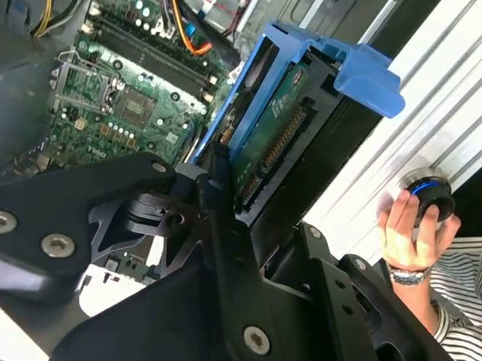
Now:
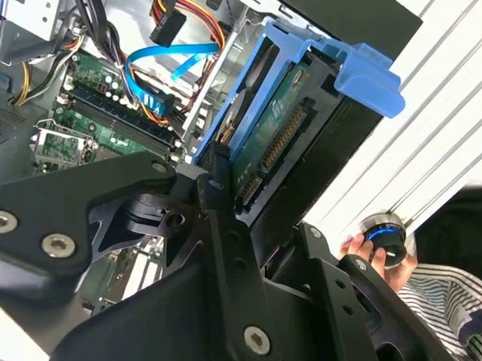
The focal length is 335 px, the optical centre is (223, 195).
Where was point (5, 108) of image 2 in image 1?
[23, 37]
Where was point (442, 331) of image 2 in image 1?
[471, 309]
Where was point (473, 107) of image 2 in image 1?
out of view
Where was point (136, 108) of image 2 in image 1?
[170, 35]
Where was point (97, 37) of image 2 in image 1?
out of view
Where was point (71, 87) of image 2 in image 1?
[98, 12]
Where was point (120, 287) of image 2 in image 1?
[146, 244]
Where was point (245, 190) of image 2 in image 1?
moved
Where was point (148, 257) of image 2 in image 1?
hidden
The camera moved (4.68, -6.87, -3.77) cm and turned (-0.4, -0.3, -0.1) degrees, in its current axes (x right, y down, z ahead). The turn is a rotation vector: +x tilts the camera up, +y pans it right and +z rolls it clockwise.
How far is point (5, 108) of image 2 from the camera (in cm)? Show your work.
Match in image 1: (23, 37)
Lens distortion: small
Without the rotation = (23, 37) rotated by (0.4, 0.3, 0.1) degrees = (25, 34)
Parallax in y = 34 − 108 = -74 px
Pixels from centre = 34 − 195 = -161 px
Depth = (focal length × move down − pixels from centre × move ahead) ÷ parallax = (335 × (-6.87) − (-161) × (-3.77)) ÷ (-74) = (-2301.45 − 606.97) ÷ (-74) = -2908.42 ÷ (-74) = 39.3 cm
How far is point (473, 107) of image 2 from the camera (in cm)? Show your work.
Match in image 1: out of view, so can't triangulate
Estimated depth ≈ 41.1 cm
